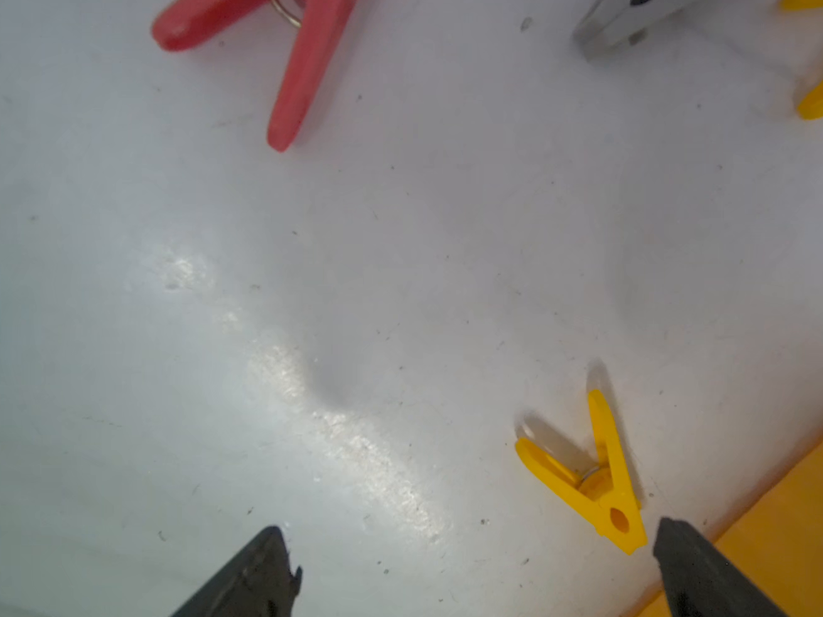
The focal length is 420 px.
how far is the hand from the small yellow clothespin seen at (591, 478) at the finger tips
about 0.062 m
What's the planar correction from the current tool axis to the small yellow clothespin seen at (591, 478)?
right 0.044 m; down 0.024 m
